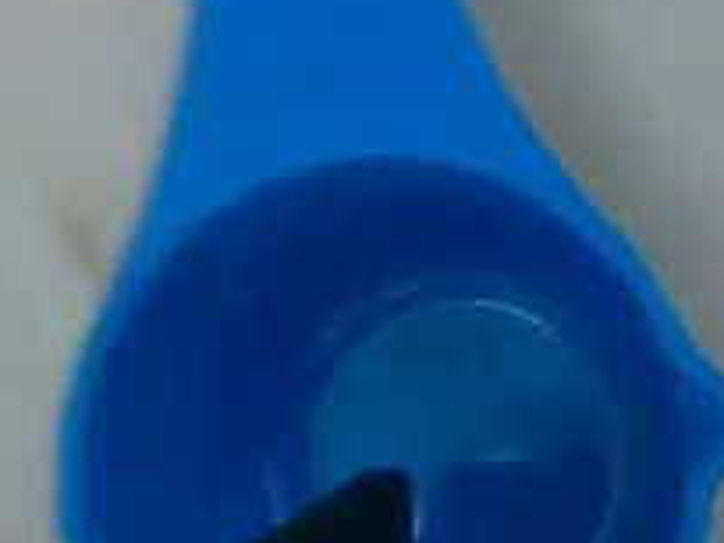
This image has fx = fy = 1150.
[INFO] how much farther the point at (292, 367) is than the point at (324, 118): 3.2 centimetres
[INFO] estimated depth of the point at (118, 175): 20.9 centimetres
[INFO] depth of the point at (700, 335): 17.4 centimetres
[INFO] the point at (65, 37) depth: 21.5 centimetres
[INFO] depth to the point at (704, 69): 18.0 centimetres
[INFO] distance from camera to the point at (463, 427): 18.1 centimetres
[INFO] Euclidean distance the point at (463, 427) to the point at (704, 69): 6.9 centimetres
